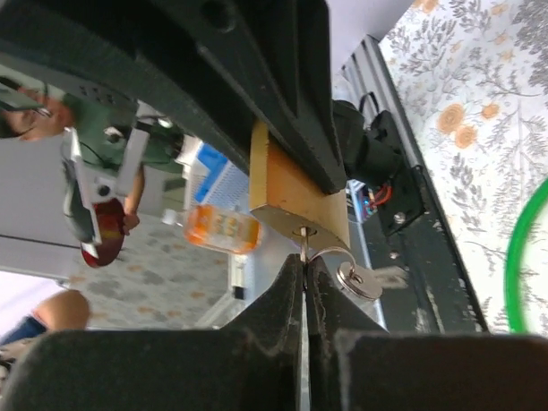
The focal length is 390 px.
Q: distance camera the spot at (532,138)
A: 0.369 meters
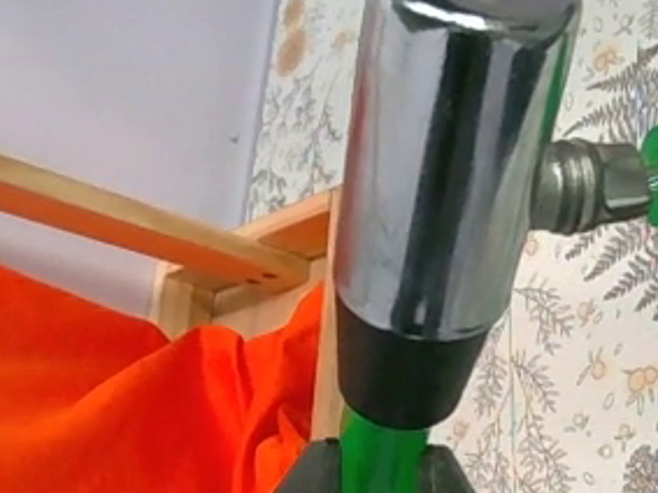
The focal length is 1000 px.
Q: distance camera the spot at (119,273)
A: 0.754 meters
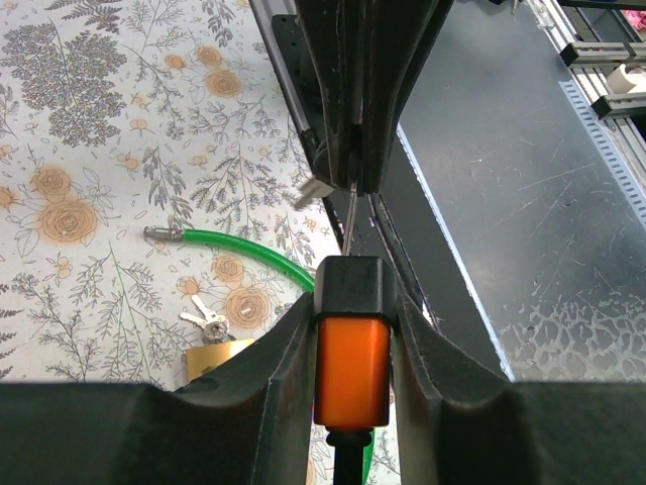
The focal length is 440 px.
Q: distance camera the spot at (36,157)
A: 0.414 meters
